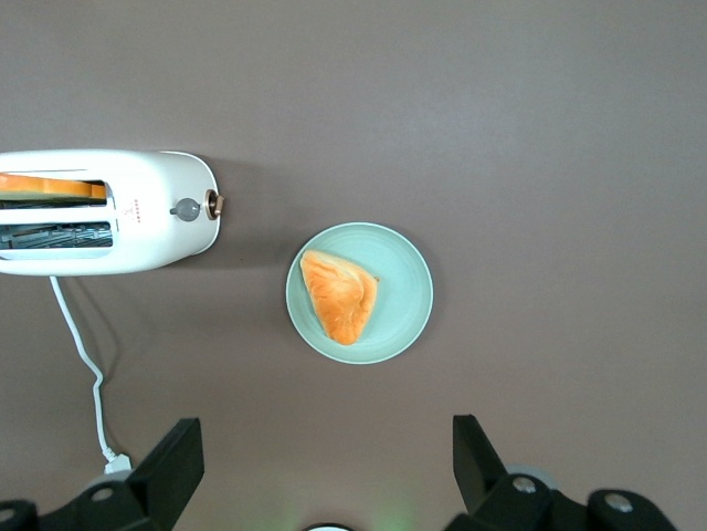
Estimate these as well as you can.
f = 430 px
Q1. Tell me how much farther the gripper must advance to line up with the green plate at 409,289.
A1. 43.0 centimetres

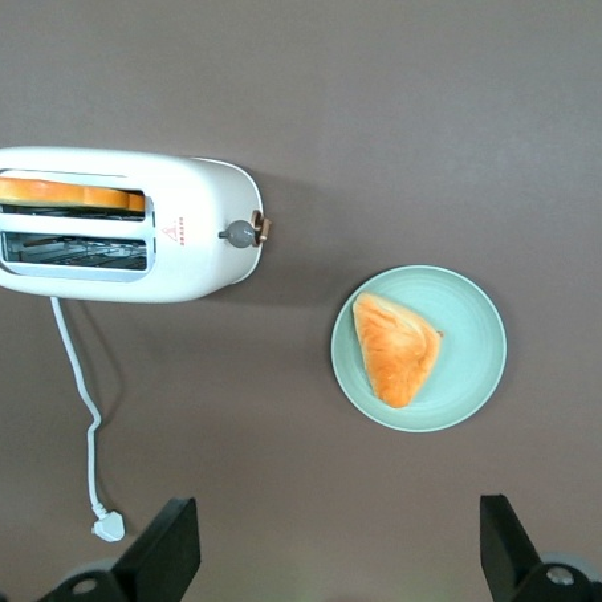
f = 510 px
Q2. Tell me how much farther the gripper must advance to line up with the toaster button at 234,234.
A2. 30.2 centimetres

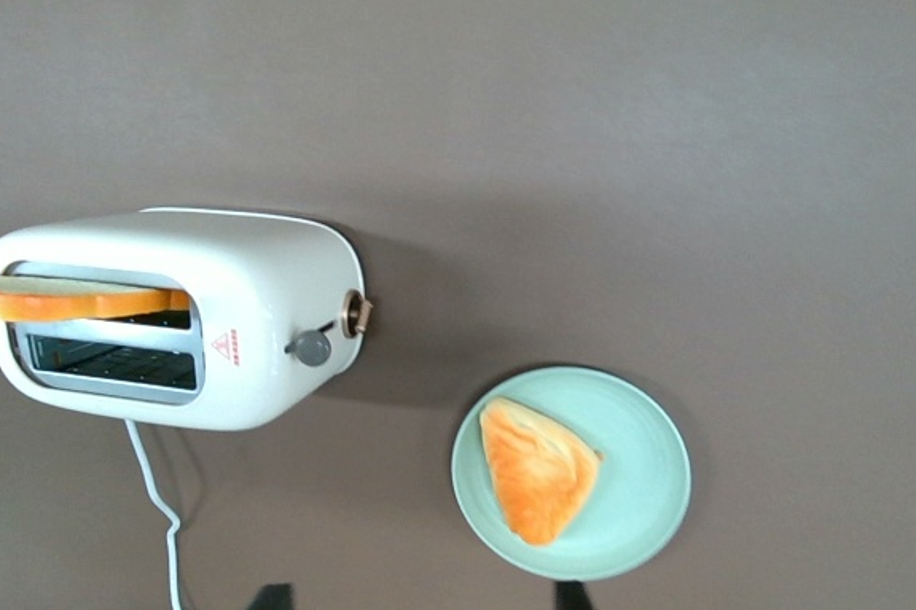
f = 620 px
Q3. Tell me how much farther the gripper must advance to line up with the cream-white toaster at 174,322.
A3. 25.6 centimetres

